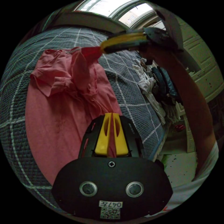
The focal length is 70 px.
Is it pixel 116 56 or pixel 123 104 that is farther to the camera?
pixel 116 56

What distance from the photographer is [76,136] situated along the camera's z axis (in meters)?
0.109

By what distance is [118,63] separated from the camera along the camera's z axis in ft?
1.143

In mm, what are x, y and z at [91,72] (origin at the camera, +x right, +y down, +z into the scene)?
(-63, -123, 165)

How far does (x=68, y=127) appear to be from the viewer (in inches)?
4.17

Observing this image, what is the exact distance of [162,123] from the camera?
0.400 m

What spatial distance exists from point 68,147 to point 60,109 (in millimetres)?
74

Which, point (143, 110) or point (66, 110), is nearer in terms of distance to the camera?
point (66, 110)

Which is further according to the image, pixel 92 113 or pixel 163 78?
pixel 163 78

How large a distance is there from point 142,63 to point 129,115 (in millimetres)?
744

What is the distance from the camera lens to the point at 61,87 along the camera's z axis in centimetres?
9.7

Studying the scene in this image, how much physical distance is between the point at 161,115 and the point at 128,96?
322 millimetres

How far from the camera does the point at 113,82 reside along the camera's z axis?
0.245m

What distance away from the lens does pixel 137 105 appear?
0.287m

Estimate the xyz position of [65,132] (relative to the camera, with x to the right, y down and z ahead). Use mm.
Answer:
(-88, 33, 100)

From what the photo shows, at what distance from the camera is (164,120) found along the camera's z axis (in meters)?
0.403

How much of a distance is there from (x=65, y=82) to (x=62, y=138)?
0.356 feet
